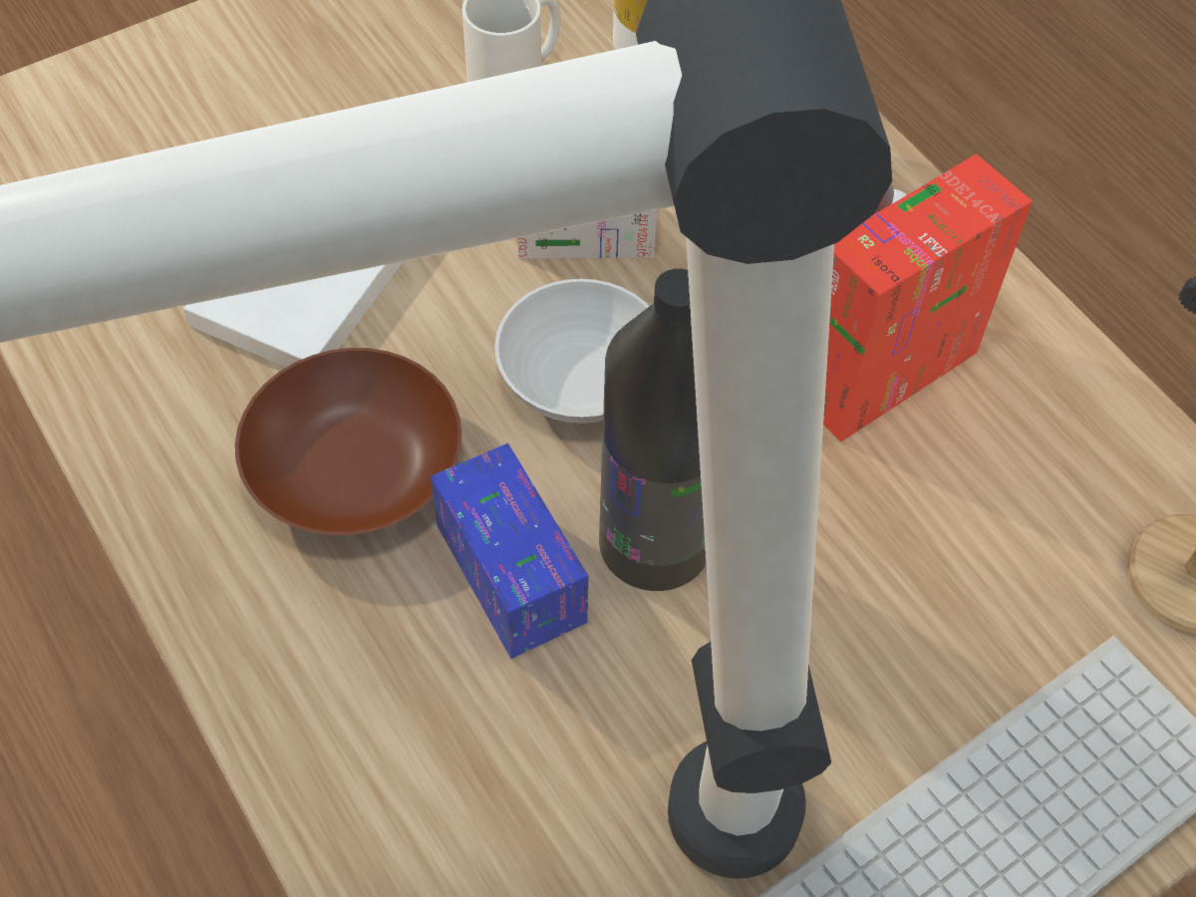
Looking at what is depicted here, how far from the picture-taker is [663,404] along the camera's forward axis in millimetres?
993

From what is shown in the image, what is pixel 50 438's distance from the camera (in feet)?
4.131

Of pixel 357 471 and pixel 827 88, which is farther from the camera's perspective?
pixel 357 471

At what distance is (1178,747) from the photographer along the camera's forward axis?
111.1 cm

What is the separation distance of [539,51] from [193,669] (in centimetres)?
63.4

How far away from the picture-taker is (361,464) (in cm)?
124.5

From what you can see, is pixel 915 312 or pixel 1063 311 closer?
pixel 915 312

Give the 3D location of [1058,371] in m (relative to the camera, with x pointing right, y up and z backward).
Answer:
(0.388, 0.065, -1.313)

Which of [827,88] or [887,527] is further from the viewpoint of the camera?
[887,527]

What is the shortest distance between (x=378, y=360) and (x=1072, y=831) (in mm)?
635

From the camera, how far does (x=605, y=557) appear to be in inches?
47.11

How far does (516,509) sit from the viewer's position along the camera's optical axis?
1.142m

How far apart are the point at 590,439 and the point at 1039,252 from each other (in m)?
1.527

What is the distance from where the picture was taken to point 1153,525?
121.5 cm

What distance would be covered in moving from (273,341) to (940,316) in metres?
0.538

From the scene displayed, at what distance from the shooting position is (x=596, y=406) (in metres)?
1.280

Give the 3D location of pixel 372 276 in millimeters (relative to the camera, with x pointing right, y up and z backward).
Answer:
(-192, 146, -1326)

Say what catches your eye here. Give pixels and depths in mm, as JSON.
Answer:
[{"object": "box", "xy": [917, 290], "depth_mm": 1147}]
